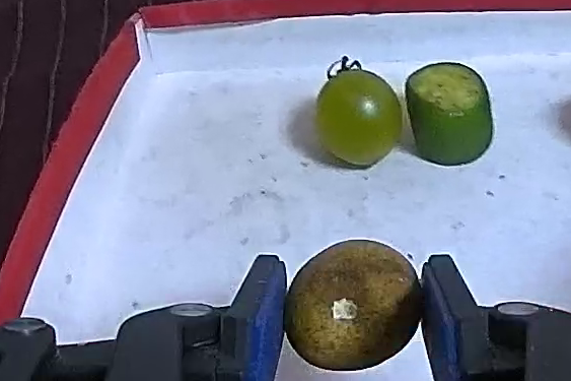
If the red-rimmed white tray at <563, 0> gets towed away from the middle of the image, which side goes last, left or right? Left.
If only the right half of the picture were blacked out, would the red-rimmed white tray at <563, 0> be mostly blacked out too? Yes.
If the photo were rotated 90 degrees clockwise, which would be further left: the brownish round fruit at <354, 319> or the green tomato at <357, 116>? The brownish round fruit.
